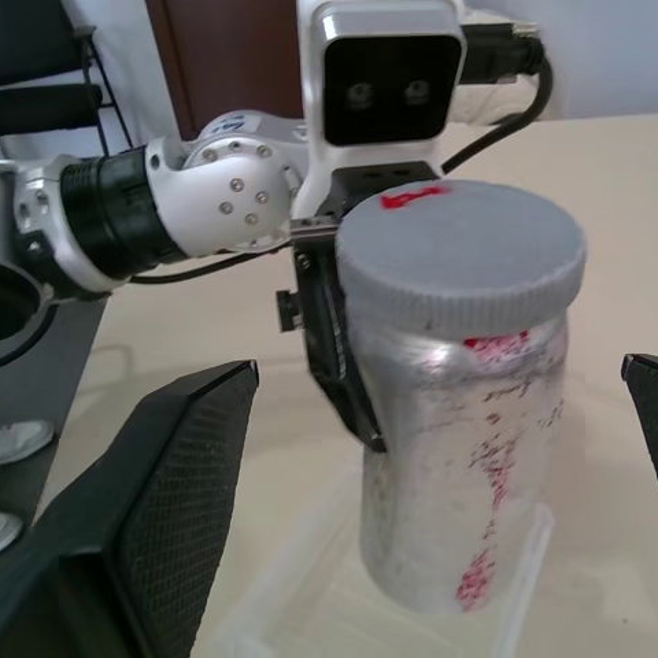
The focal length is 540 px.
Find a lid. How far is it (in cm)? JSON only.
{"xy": [451, 259], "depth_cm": 10.8}
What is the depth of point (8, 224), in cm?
24.5
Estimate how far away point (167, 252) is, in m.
0.26
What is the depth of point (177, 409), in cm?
7.4
